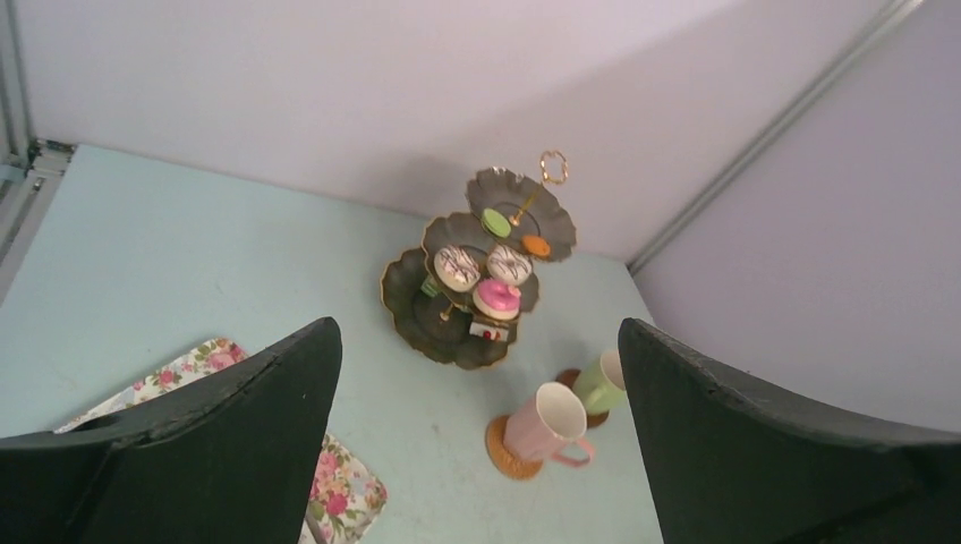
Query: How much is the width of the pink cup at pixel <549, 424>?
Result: The pink cup at pixel <549, 424>: about 0.106 meters.
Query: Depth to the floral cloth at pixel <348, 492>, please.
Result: Approximately 0.571 meters.
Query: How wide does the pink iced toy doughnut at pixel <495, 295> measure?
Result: Around 0.066 meters, I'd say.
